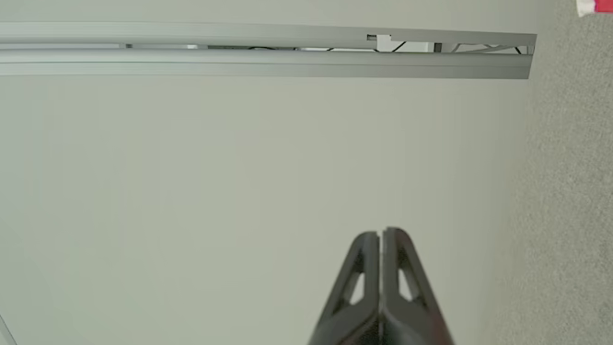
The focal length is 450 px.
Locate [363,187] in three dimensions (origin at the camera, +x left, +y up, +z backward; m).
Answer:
(-0.099, -0.026, -0.790)

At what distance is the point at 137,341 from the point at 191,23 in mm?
669

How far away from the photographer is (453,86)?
0.70 metres

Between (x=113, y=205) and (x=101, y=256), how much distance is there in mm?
121

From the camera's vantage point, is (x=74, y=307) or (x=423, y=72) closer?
(x=423, y=72)

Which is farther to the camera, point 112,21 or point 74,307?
point 74,307

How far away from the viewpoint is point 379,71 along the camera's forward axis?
71.3cm

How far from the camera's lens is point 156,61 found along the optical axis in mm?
759

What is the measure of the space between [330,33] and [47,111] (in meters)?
0.48

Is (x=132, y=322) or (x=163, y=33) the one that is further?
(x=132, y=322)

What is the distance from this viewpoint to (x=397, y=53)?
0.70 meters

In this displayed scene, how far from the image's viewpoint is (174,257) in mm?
903

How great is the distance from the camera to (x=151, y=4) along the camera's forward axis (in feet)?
2.40

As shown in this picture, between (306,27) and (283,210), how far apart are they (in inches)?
12.50

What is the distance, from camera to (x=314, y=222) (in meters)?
0.83

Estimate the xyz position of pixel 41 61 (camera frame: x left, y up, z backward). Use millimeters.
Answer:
(403, 170, -774)

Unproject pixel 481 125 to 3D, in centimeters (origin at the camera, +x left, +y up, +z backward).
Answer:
(-28.2, 7.7, -70.8)

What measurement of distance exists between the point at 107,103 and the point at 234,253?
1.093ft

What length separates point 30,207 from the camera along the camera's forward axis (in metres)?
0.89

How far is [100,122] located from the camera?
0.81 m

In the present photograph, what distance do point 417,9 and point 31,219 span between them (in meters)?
0.78
